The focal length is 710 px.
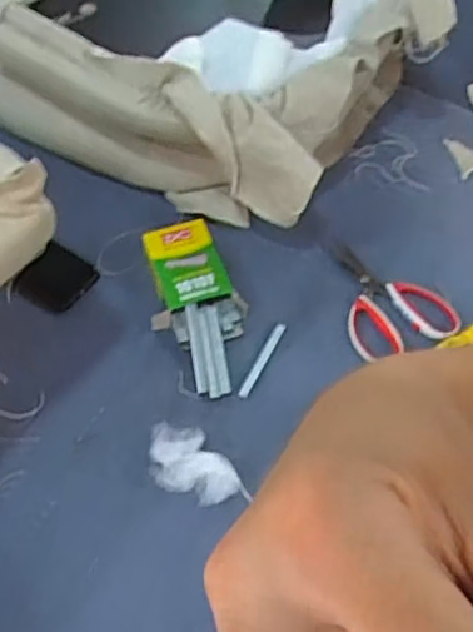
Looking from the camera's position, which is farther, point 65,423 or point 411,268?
point 411,268

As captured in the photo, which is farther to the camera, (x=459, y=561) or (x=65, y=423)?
(x=65, y=423)

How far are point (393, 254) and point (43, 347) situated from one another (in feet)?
1.461

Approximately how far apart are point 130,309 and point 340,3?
18.75 inches

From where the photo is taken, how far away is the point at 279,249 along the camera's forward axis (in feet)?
2.849

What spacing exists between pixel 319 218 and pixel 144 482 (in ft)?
1.328

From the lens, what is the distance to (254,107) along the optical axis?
31.03 inches

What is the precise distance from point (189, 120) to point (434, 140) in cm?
37.0

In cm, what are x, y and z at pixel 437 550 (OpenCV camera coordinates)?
(4.4, 5.2, 15.7)

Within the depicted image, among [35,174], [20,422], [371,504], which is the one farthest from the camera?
[20,422]

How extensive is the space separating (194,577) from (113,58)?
581mm

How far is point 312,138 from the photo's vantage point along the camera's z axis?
0.815 meters

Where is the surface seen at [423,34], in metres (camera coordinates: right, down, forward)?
(0.234, -0.354, 0.942)

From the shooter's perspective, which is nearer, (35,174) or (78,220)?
(35,174)

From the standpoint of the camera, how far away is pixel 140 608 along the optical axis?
0.658 meters

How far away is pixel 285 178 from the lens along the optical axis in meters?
0.789

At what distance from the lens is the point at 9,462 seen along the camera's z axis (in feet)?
2.289

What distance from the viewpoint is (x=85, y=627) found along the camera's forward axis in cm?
64.5

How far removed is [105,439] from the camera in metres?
0.724

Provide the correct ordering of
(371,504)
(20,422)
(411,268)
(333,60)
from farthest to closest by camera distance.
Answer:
1. (411,268)
2. (333,60)
3. (20,422)
4. (371,504)

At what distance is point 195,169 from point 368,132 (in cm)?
26.9

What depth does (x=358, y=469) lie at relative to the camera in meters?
0.149

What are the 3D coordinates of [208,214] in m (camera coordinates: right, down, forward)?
(-0.035, -0.124, 0.887)
